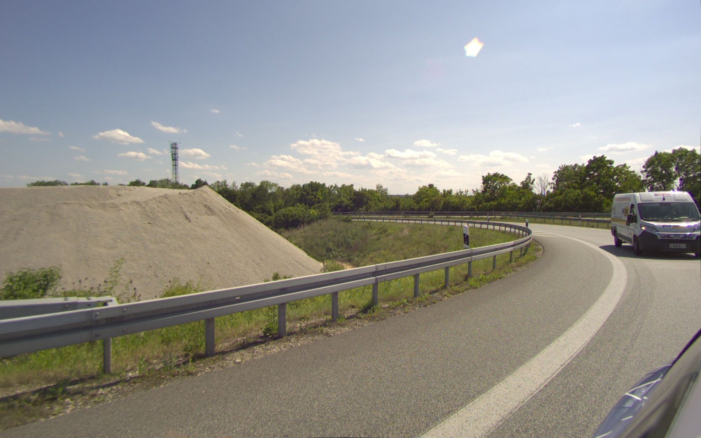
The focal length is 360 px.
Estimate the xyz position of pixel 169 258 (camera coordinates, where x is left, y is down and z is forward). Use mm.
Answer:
(13279, 3165, 27388)

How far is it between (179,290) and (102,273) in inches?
191

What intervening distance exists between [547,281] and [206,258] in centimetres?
2605

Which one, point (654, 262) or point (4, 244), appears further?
point (4, 244)

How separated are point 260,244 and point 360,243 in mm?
19816

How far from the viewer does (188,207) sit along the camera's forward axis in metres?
34.0

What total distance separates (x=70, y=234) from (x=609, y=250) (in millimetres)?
32589

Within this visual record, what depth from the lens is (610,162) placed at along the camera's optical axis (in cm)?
6110

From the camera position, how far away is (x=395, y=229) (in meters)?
53.8

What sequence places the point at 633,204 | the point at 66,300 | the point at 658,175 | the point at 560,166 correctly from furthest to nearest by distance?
the point at 560,166, the point at 658,175, the point at 66,300, the point at 633,204

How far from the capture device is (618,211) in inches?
709

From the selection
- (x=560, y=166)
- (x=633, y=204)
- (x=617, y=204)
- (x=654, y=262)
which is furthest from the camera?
(x=560, y=166)

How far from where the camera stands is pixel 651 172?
170 ft

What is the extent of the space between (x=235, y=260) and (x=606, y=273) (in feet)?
87.6

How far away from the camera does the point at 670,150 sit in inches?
2074

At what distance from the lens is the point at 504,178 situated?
78886 millimetres

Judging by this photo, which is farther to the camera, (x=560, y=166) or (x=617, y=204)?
(x=560, y=166)

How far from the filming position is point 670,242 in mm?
13037

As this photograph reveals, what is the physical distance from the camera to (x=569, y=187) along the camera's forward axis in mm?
61268

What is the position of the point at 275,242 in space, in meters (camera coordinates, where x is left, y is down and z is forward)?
(7.40, 2.79, 38.24)

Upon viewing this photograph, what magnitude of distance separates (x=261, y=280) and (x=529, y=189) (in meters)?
62.2

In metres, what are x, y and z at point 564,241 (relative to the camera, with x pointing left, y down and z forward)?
(-12.69, 1.46, 21.00)
